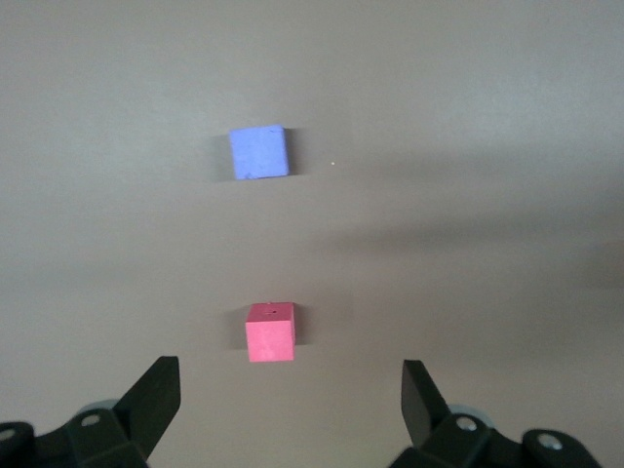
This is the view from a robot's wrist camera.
Considering only the image's vertical axis, the way the blue-purple cube at pixel (258, 152) lies from the red-pink cube at pixel (270, 332) is up.
To line the blue-purple cube at pixel (258, 152) up with the gripper, the robot's other arm would have to move it in this image to the right.
To line up with the red-pink cube at pixel (270, 332), the gripper should sidestep left.
